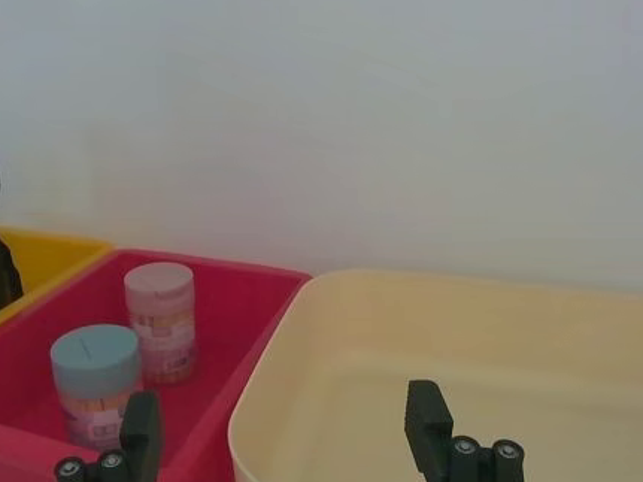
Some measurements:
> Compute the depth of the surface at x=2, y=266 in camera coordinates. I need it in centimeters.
44.4 cm
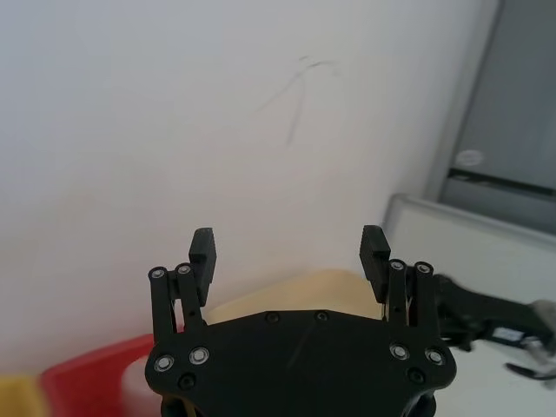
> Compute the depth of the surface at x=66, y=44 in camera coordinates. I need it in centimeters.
29.4 cm
